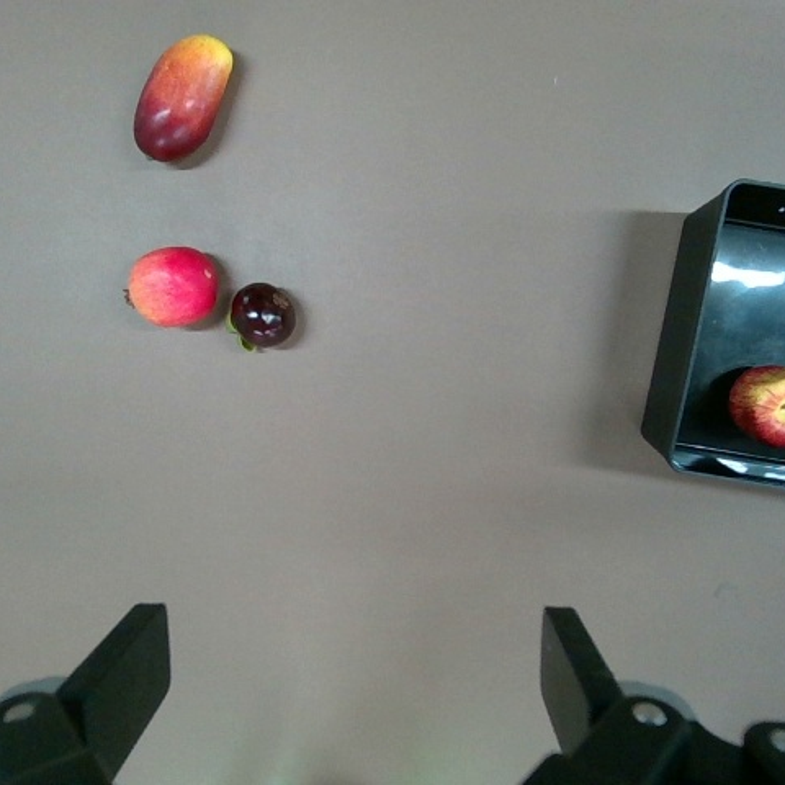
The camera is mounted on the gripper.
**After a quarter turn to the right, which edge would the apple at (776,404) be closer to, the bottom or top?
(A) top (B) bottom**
B

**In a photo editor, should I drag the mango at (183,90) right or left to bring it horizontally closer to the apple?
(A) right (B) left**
A

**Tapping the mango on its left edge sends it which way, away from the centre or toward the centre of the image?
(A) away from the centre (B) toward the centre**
B

